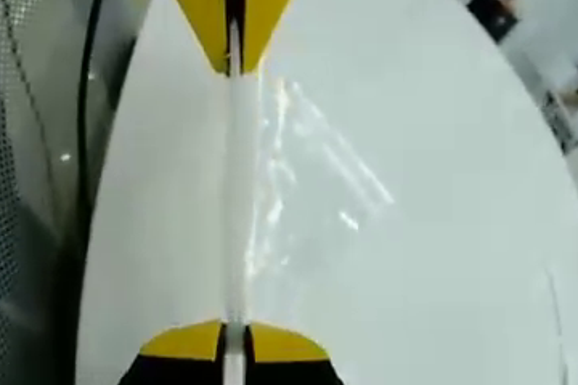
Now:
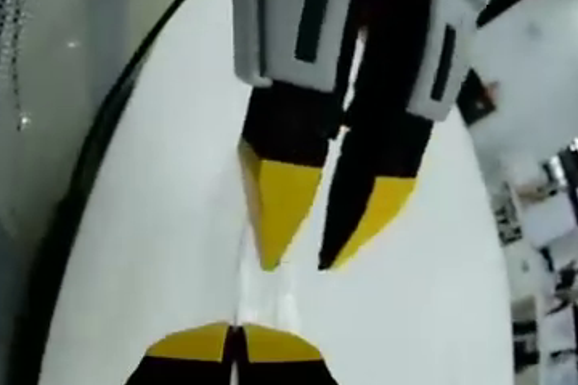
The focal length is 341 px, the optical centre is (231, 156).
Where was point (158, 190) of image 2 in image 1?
[187, 133]
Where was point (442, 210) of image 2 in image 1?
[497, 119]
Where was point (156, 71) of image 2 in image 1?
[159, 28]
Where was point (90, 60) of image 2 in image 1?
[84, 23]
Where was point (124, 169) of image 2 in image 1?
[145, 120]
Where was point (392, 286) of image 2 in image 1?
[471, 198]
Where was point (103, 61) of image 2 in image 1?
[99, 25]
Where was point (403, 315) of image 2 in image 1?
[491, 228]
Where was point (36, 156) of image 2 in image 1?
[46, 127]
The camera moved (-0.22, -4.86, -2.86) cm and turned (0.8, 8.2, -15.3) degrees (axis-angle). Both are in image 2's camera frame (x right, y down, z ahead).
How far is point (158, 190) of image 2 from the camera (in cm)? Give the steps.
Match in image 1: (187, 133)
Lens distortion: small
With the camera's turn undone = (187, 133) rotated by (-0.8, -8.2, 15.3) degrees = (144, 119)
Disparity in y = 119 - 190 = -71 px
Pixels from centre = 119 - 156 = -37 px
Depth = (focal length * move down - pixels from centre * move ahead) / disparity = (341 * (-4.86) - (-37) * (-2.86)) / (-71) = (-1657.26 - 105.82) / (-71) = -1763.08 / (-71) = 24.8 cm
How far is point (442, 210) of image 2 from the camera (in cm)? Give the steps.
Match in image 1: (497, 119)
Lens distortion: too large to triangulate
Depth by eye ~ 59.8 cm
